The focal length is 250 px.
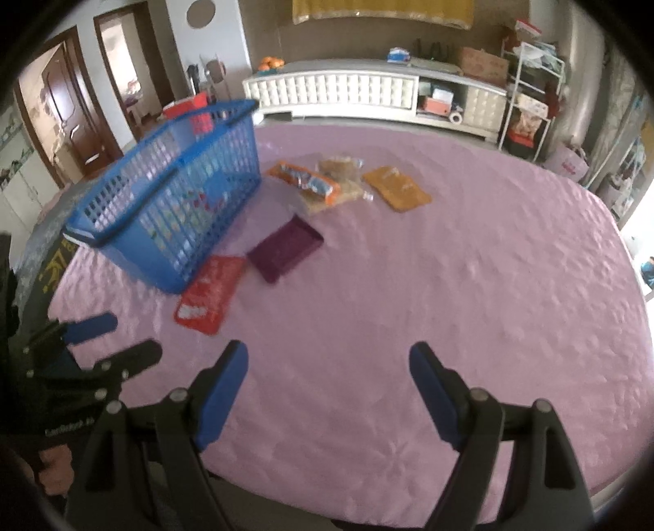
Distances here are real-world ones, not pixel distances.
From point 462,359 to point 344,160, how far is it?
280mm

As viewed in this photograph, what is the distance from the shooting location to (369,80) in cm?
113.1

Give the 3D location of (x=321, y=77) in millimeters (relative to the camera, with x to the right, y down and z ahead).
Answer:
(-42, -1225, 1168)

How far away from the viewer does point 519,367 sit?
17.1 centimetres

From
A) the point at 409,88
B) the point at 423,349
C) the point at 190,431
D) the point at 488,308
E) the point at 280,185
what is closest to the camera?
the point at 190,431

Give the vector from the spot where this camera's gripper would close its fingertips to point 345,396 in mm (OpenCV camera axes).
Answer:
(12, 56, 51)

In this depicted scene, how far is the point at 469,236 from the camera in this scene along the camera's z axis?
258mm

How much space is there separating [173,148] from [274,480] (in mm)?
444

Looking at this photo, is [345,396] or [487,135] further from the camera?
[487,135]

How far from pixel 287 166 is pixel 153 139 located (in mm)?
219

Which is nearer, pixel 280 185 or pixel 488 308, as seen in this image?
pixel 488 308

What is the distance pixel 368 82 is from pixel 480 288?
4.925ft

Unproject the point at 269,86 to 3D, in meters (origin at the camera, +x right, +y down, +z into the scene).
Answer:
(-0.383, -1.265, 1.265)

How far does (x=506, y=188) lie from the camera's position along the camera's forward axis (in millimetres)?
308

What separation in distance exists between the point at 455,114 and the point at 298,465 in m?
1.730

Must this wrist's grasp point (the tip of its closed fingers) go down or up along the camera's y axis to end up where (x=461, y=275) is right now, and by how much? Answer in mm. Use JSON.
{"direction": "up", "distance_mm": 38}

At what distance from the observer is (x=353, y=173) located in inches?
12.09

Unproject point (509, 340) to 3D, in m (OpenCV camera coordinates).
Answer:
(0.172, 0.060, 0.187)

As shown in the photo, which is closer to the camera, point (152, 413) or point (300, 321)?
point (152, 413)

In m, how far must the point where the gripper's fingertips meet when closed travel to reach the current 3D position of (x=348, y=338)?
0.081

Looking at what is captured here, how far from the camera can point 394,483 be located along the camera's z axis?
5.37 inches

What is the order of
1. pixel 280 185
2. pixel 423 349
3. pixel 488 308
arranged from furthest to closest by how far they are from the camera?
pixel 280 185 → pixel 488 308 → pixel 423 349

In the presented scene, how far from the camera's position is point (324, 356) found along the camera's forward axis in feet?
0.657

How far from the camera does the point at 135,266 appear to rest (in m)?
0.186

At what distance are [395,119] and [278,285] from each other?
154.4cm

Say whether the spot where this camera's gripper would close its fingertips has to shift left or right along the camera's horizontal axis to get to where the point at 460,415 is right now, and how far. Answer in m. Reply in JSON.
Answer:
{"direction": "right", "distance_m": 0.040}

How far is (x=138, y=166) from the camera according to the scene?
0.254 meters
